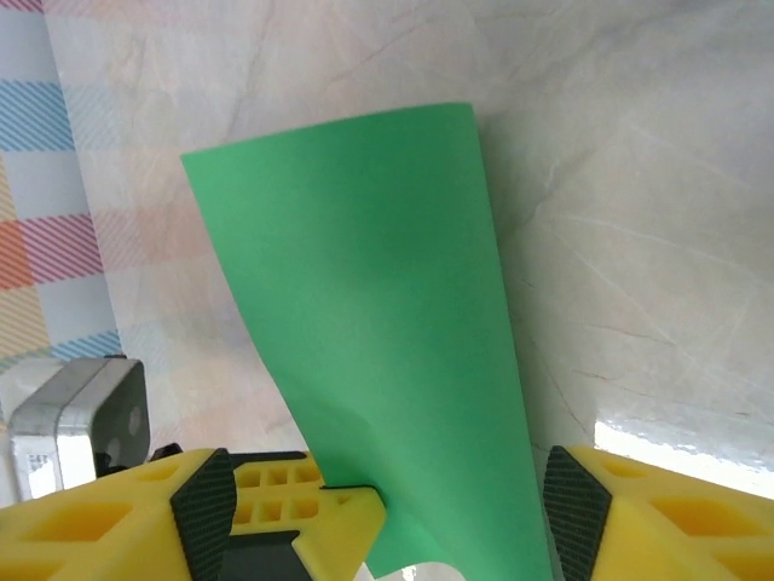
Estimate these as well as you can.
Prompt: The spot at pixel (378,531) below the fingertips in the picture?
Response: yes

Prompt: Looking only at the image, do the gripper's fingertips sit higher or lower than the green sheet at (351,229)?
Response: lower

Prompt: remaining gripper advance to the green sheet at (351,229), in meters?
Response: 0.052 meters

